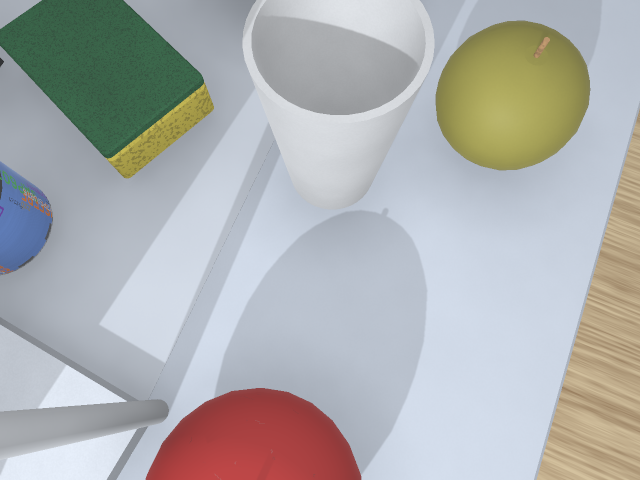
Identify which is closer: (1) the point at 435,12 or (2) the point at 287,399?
(2) the point at 287,399

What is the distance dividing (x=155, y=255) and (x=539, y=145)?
19.4 centimetres

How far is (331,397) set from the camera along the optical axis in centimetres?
23.3

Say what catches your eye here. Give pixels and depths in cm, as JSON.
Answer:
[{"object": "cup", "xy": [336, 79], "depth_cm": 22.8}]

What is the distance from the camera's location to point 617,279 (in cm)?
86.0

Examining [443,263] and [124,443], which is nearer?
[124,443]

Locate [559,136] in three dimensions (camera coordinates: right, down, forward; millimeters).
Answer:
(108, -47, 220)

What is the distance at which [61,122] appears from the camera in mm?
276

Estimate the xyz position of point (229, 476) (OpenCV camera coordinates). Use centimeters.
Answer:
(-2.9, 7.5, 15.5)

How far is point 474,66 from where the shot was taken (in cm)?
21.9

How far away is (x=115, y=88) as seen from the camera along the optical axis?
24.6cm

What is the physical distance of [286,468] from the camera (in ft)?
0.52

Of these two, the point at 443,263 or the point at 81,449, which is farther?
the point at 443,263

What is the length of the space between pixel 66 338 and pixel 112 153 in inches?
3.70

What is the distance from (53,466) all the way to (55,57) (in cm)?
19.7

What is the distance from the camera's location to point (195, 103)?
0.848 ft

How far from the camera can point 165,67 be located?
24.9 centimetres

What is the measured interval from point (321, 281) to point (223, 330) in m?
0.06
